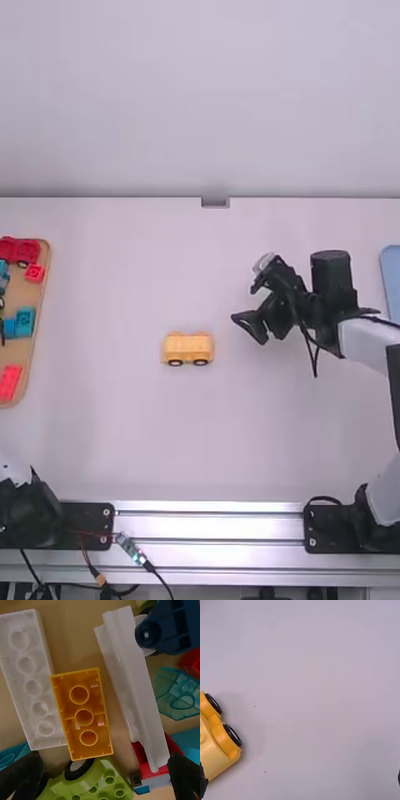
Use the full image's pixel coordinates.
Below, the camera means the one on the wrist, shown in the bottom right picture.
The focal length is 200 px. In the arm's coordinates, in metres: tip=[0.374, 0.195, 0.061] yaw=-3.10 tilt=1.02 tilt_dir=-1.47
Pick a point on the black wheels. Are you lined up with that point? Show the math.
Black wheels: pixel (232, 734)
Going straight down, the gripper lands at: (314, 795)
Offset right in the picture ≈ -0.075 m
Offset up in the picture ≈ 0.052 m
Picture right, in the arm's axes = (cos(yaw), sin(yaw)) = (cos(-3.10), sin(-3.10)) = (-0.999, -0.042)
Picture up, in the arm's axes = (-sin(yaw), cos(yaw)) = (0.042, -0.999)
Move = offset right · picture right + offset up · picture up = -0.075 · (-0.999, -0.042) + 0.052 · (0.042, -0.999) = (0.077, -0.049) m
Target = tip + move = (0.374, 0.195) + (0.077, -0.049) = (0.451, 0.146) m
Distance to move = √(0.077² + (-0.049)²) = 0.091 m
Lined up (within 0.02 m)? 0.091 ≥ 0.02, so no
